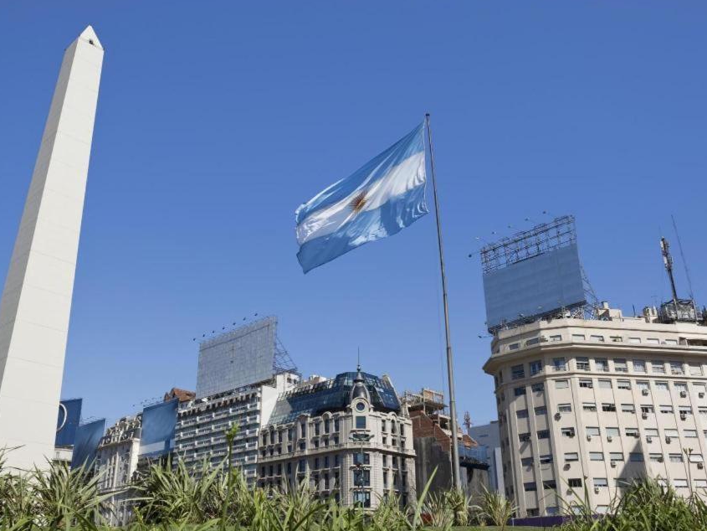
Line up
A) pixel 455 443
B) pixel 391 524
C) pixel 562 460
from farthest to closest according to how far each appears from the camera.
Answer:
1. pixel 562 460
2. pixel 455 443
3. pixel 391 524

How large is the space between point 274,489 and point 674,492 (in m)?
6.43

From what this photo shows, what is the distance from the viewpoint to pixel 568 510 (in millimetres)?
7999

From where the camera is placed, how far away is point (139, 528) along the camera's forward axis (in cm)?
590

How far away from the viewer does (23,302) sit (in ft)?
60.3

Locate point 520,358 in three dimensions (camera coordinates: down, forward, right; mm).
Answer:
(7907, 56290, 14230)

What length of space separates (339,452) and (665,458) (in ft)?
114

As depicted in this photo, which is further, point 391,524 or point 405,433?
point 405,433

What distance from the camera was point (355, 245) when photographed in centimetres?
1853

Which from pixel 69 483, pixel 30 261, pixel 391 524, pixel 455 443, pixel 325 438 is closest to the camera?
pixel 391 524

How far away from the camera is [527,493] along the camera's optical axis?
172ft

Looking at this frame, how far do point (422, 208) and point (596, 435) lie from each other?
4141cm

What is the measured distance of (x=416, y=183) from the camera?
59.9 feet

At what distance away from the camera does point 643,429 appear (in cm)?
5323

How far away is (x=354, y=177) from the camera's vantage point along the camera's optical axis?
64.2ft

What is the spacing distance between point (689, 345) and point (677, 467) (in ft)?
35.3

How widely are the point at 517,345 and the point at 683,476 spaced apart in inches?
624

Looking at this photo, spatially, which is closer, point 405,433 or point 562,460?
point 562,460

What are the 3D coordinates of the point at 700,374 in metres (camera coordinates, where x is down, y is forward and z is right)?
(9.18, 55.90, 29.19)

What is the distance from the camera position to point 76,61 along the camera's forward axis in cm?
2225

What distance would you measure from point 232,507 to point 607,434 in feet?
148

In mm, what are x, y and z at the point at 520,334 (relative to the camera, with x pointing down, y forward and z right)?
(5991, 57148, 14445)
